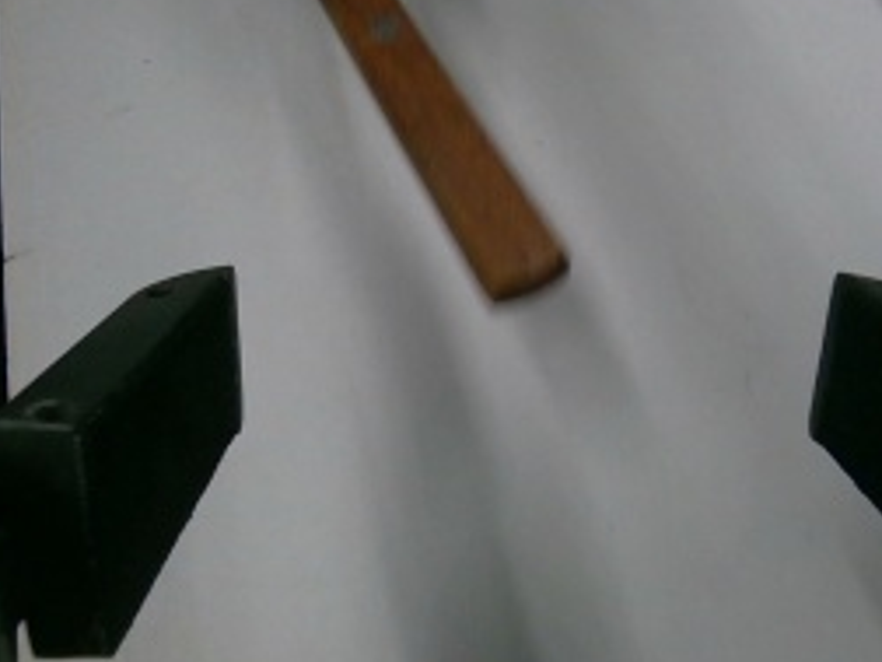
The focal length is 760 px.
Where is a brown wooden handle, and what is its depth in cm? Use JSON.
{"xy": [505, 239], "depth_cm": 12.9}
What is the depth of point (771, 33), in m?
0.200
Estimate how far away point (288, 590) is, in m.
0.145
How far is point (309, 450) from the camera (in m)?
0.157
